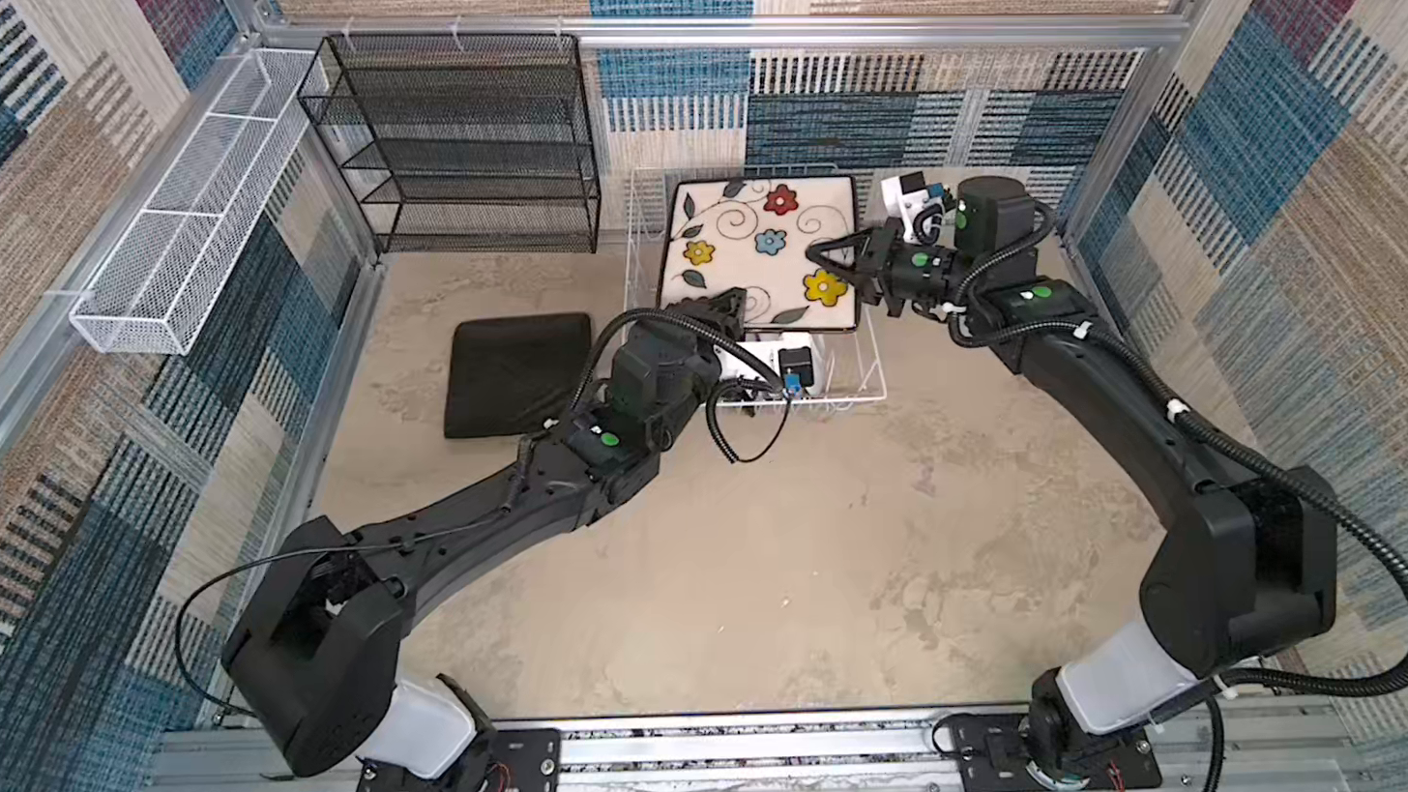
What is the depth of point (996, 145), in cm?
114.7
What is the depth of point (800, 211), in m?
0.829
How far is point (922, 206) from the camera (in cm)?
76.6
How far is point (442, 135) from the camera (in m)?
1.118
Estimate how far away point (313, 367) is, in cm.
109.4
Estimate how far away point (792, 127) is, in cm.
111.5
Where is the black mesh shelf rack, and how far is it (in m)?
(457, 142), 1.117 m
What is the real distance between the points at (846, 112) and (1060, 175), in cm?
38.8
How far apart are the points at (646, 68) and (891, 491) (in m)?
0.662
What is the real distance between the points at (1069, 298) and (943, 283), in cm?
11.4
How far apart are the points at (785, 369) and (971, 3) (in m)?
0.609
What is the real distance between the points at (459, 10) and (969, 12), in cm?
66.6
